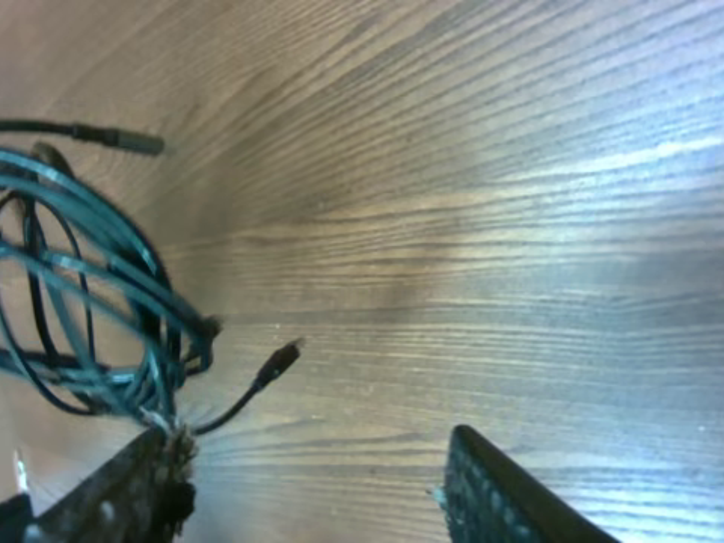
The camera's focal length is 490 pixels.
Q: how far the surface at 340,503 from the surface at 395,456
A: 8.0 centimeters
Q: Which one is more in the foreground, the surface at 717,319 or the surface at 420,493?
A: the surface at 717,319
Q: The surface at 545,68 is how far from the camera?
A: 26.8 centimeters
